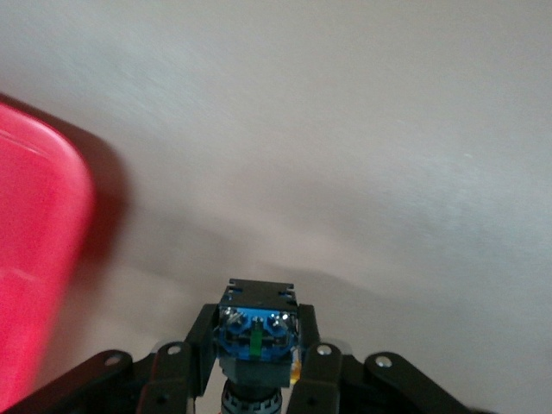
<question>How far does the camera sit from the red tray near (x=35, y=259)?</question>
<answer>21.1 centimetres</answer>
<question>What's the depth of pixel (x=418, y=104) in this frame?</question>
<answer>19.4 centimetres</answer>
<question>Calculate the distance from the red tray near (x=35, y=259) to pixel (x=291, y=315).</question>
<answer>17.5 centimetres</answer>
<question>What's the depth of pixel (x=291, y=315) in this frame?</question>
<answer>14.1 centimetres</answer>
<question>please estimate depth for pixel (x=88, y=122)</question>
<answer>19.6 centimetres</answer>
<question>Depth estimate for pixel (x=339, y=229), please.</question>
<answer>20.8 centimetres</answer>
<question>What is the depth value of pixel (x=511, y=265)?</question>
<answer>21.2 centimetres</answer>
